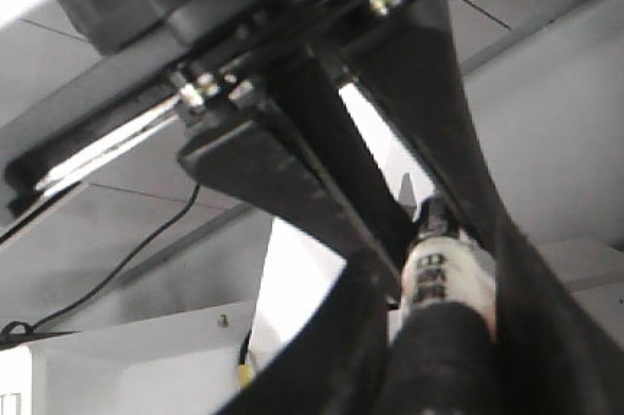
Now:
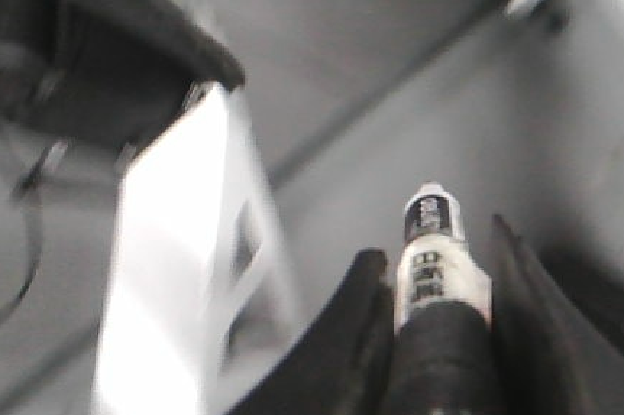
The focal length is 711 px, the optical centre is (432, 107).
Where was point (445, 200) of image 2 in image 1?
moved
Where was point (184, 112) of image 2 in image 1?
hidden
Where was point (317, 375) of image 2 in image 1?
on the gripper
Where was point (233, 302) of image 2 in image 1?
hidden
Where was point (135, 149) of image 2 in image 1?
hidden
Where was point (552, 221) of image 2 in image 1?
out of view
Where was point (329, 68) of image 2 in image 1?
[485, 1]
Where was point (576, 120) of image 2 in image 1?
out of view
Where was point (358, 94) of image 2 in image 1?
[510, 29]
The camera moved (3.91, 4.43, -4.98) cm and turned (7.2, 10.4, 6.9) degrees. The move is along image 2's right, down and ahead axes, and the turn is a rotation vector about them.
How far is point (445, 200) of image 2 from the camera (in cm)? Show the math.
In image 1: it moved, so can't triangulate
Depth ≈ 14.3 cm
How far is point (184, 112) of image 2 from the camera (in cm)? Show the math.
In image 1: hidden, so can't triangulate
Depth ≈ 51.0 cm
